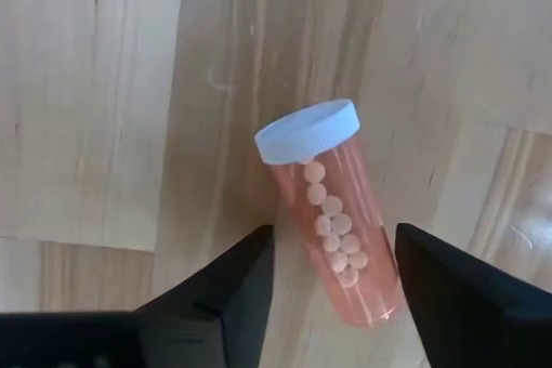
Input: Work out how much the end effector should move sideways and vertically to point at the pink medicine bottle. Use cm.
Output: Left 1.1 centimeters, up 3.2 centimeters.
Input: Find the depth of the pink medicine bottle. Use cm.
Output: 9.0 centimeters.
